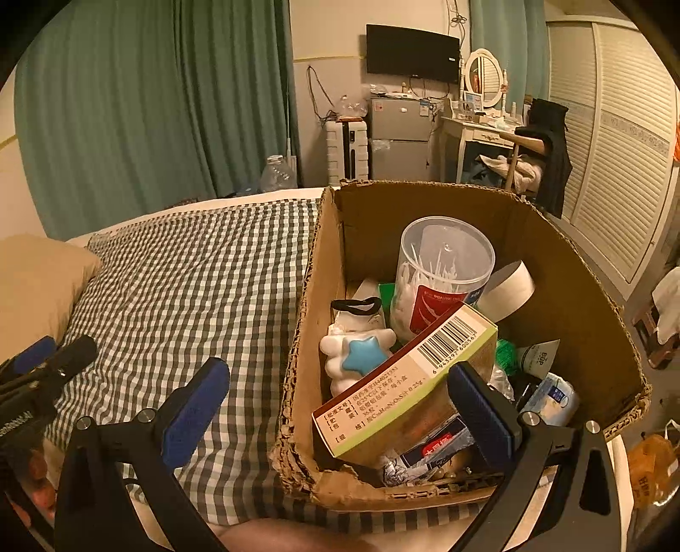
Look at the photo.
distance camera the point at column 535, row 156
Around 1059 mm
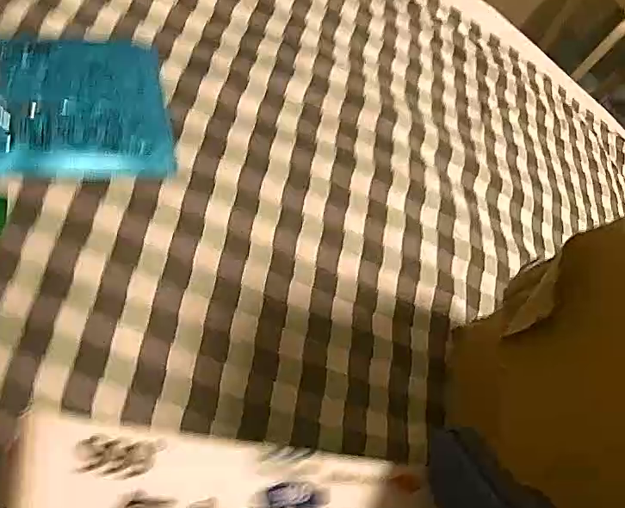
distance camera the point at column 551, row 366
Around 144 mm
